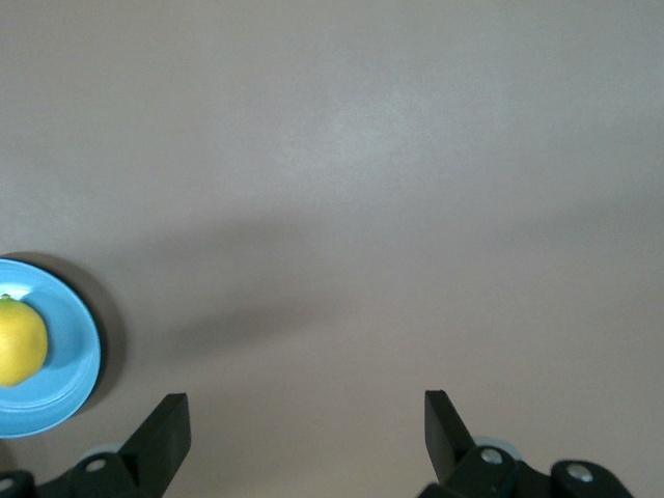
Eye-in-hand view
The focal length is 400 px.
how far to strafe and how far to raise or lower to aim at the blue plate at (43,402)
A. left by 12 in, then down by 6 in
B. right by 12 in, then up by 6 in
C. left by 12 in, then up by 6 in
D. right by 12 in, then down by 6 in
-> A
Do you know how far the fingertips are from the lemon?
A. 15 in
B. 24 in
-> A
